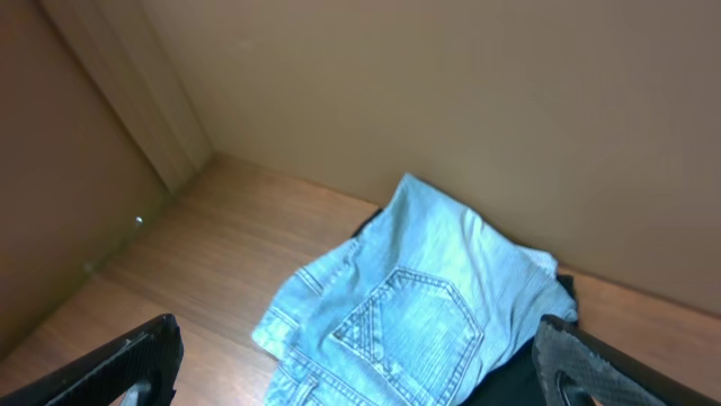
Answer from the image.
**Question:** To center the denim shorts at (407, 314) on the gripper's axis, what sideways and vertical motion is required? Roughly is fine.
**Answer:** 5 centimeters to the right / 21 centimeters down

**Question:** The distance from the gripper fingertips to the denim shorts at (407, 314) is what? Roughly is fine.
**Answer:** About 32 centimeters

